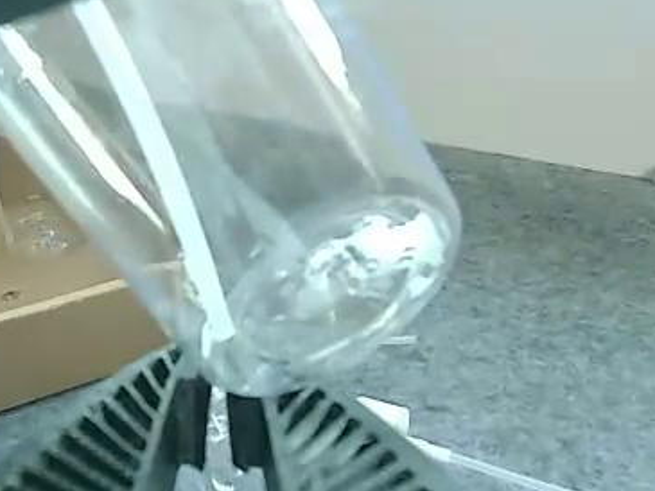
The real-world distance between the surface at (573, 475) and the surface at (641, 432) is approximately 35 mm.
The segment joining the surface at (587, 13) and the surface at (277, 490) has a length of 362 mm.
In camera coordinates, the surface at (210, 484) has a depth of 266 mm.
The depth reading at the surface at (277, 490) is 119 mm.
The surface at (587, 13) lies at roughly 415 mm from the camera.
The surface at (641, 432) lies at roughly 291 mm from the camera.
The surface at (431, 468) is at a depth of 117 mm.
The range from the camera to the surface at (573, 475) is 274 mm.
